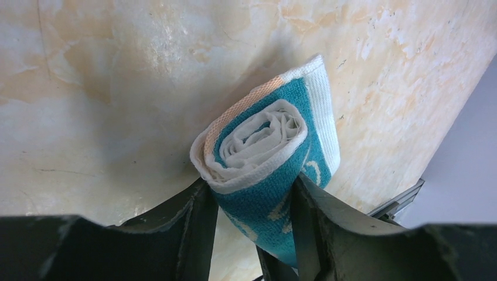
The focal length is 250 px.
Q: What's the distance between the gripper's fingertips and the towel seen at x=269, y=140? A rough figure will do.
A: 4 cm
